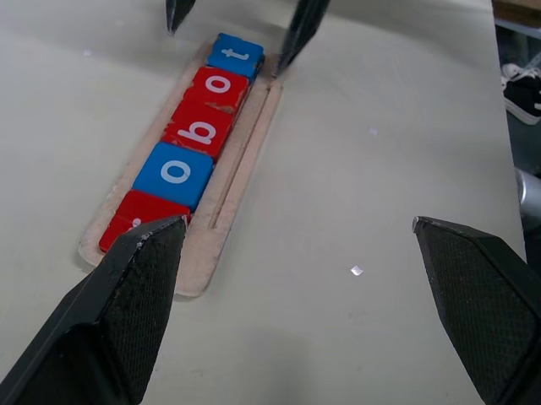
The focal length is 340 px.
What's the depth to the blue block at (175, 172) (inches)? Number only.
6.5
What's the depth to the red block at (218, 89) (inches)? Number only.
7.7
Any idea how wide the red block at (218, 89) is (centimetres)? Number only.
3.2
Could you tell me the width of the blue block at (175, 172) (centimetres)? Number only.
3.2
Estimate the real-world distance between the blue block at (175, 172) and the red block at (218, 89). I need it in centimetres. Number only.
6.2
